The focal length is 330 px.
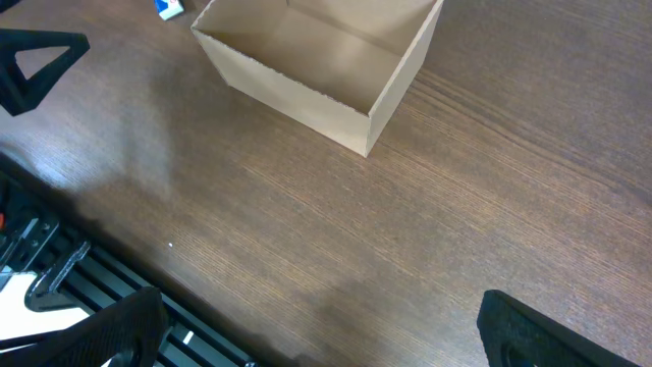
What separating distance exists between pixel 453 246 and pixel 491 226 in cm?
4.4

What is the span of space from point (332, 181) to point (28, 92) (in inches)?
11.25

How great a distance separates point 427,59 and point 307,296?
0.300 meters

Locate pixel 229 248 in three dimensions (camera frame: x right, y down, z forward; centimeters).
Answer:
(-10.1, 7.1, 35.6)

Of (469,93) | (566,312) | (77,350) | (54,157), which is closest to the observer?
(77,350)

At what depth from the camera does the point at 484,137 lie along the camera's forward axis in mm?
358

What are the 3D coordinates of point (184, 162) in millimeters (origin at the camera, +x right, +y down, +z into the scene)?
(-162, -23, 386)

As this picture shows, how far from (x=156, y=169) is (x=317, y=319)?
0.250 meters

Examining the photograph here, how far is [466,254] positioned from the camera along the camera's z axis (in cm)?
33.1

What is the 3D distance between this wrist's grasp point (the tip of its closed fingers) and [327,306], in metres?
0.254

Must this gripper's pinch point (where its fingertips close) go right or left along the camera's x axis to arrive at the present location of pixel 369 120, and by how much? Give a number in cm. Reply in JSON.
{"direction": "right", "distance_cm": 3.8}

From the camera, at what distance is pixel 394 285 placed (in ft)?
1.084

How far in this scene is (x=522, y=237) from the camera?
329 mm

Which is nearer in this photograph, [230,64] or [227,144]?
[230,64]

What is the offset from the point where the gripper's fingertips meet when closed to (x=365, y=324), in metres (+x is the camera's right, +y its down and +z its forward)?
(0.042, 0.105, 0.230)

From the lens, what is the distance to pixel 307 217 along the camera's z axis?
35.6 centimetres

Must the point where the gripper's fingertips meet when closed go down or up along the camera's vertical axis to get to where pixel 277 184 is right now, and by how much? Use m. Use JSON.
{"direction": "up", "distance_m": 0.033}

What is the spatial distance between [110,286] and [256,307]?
15.3 centimetres

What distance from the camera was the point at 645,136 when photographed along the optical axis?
0.342 meters

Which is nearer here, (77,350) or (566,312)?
(77,350)

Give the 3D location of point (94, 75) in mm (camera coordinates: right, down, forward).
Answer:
(-300, -139, 429)

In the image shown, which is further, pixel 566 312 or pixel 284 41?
pixel 284 41

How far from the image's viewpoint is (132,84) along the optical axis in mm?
420

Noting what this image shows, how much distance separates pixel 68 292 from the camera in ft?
1.129

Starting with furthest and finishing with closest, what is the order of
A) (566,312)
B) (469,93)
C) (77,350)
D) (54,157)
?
(54,157) > (469,93) > (566,312) > (77,350)

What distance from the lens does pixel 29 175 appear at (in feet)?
1.322

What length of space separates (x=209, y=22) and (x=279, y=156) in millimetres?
151
